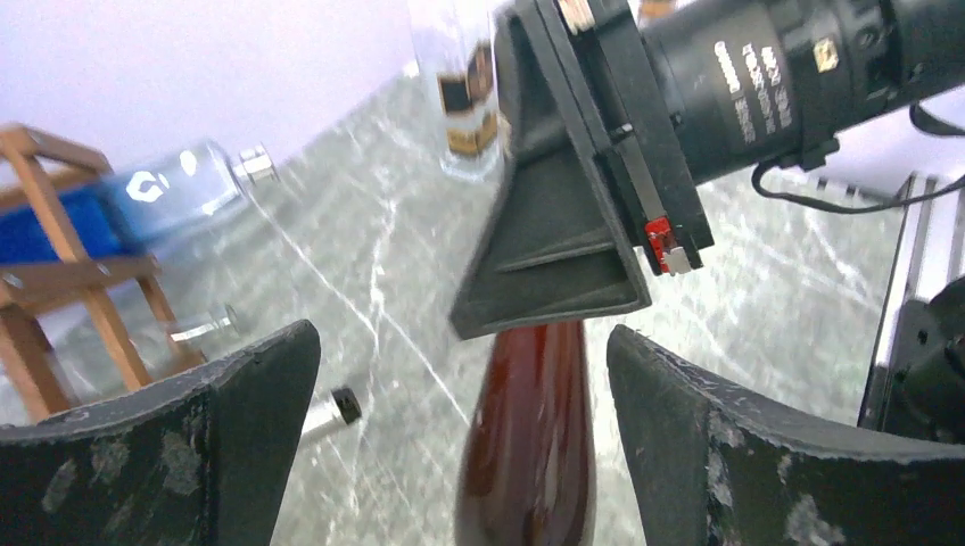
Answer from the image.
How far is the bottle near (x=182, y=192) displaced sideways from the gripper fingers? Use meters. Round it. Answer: left: 0.25
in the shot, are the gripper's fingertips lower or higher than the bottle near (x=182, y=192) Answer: lower
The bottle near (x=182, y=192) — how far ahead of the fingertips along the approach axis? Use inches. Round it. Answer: 9
